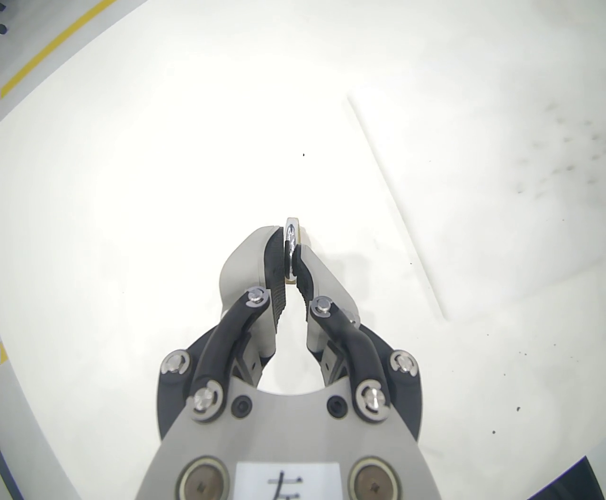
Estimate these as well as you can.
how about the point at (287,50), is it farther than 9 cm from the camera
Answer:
Yes.
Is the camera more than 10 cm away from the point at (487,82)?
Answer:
Yes.
